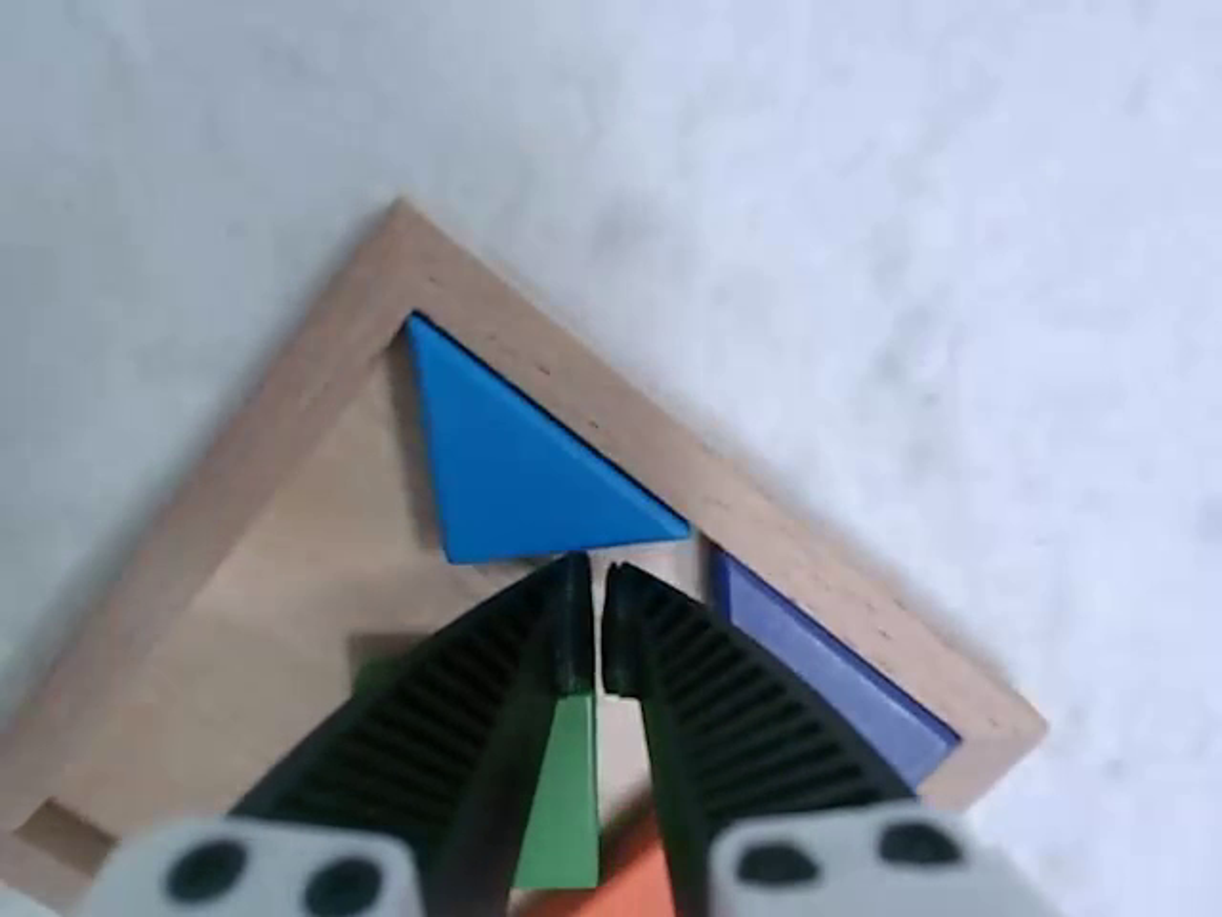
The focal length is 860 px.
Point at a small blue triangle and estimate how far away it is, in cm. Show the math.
Pixel: (524, 488)
Edges: (447, 555), (553, 420)
Apparent size = sqrt((553 - 447)^2 + (555 - 420)^2) = 172 px
True size ≈ 2.3 cm
Depth = focal length * true size / apparent size = 860 * 2.3 / 172 = 11.5 cm
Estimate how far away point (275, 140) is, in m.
0.11
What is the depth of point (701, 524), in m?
0.12
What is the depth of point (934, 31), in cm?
11.0
